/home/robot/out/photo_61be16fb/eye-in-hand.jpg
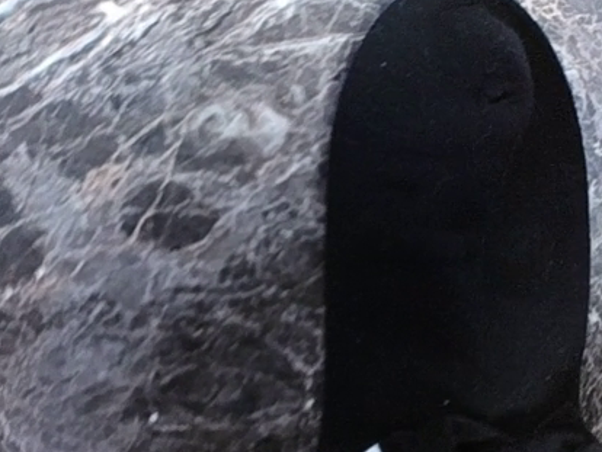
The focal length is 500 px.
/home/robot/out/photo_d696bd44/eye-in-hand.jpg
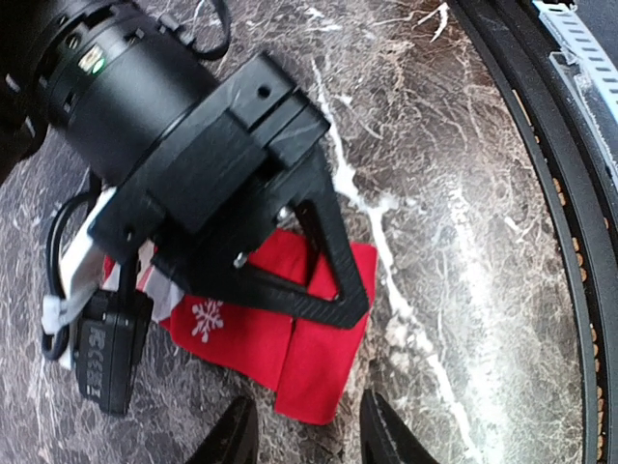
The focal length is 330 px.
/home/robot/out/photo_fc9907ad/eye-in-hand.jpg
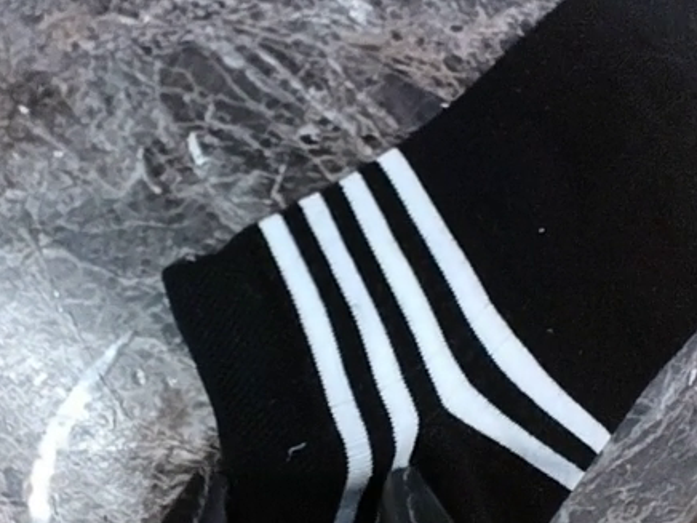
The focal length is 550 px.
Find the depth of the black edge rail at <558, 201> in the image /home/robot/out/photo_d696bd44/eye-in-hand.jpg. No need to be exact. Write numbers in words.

fifteen centimetres

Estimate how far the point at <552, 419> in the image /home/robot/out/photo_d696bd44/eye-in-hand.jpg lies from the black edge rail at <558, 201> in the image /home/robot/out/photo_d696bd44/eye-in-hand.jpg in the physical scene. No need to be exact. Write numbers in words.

twelve centimetres

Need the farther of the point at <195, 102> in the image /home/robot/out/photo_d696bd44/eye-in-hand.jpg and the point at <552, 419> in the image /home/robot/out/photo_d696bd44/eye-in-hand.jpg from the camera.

the point at <552, 419> in the image /home/robot/out/photo_d696bd44/eye-in-hand.jpg

